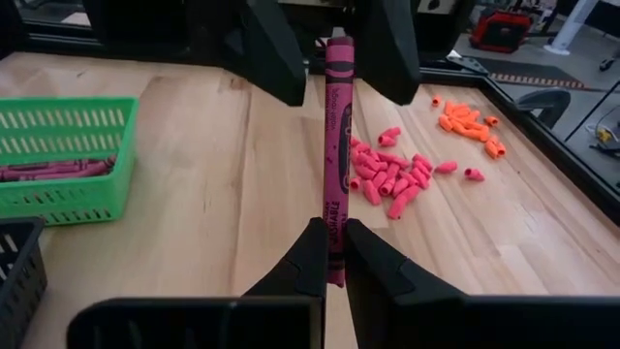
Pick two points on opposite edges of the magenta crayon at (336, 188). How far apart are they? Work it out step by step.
Actual size ≈ 7.6 cm
Edge pixels: (335, 283), (340, 38)
Apparent size = √((340 - 335)² + (283 - 38)²) = 245 px
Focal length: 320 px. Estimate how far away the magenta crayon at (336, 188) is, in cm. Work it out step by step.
Distance from the camera = focal length × actual size / apparent size = 320 × 7.6 / 245 = 9.9 cm
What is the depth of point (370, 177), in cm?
32.2
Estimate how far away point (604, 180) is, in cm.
35.1
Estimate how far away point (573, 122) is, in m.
2.427
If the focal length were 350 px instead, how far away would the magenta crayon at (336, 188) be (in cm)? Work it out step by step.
Distance from the camera = focal length × actual size / apparent size = 350 × 7.6 / 245 = 10.9 cm
